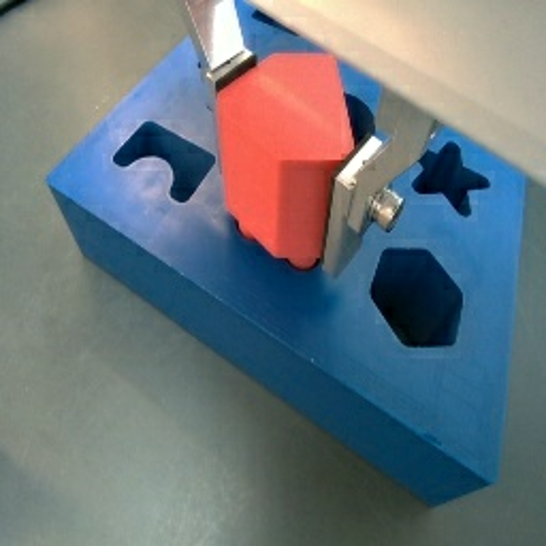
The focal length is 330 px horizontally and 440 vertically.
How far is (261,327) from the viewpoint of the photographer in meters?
0.14

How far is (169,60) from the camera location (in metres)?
0.22

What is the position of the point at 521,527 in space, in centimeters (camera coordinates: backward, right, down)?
(-15.3, 11.8, 8.9)

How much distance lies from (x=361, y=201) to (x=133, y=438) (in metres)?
0.14

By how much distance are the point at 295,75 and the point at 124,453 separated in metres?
0.15

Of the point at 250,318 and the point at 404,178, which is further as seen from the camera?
the point at 404,178

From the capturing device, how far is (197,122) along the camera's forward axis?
19.0 cm

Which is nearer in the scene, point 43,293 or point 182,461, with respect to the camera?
point 182,461

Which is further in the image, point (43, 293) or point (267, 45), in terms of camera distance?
point (267, 45)

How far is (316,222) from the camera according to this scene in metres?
0.13

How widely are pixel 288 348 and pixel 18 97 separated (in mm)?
285

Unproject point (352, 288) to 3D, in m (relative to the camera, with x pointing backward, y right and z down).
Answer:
(-0.146, 0.038, 0.005)

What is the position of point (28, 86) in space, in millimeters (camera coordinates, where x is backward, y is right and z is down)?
(-278, -201, -118)

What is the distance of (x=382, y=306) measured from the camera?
187 millimetres

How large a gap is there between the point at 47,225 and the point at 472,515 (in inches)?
10.64

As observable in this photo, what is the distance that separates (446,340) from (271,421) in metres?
0.09

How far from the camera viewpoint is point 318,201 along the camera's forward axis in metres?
0.12

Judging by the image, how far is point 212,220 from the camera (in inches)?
6.29

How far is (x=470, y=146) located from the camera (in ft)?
0.63

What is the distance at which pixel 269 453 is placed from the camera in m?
0.16

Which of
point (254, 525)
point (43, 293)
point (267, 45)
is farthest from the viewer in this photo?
point (267, 45)

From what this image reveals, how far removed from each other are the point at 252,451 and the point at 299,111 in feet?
0.39

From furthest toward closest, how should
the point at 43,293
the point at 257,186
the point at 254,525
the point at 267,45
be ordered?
1. the point at 267,45
2. the point at 43,293
3. the point at 254,525
4. the point at 257,186
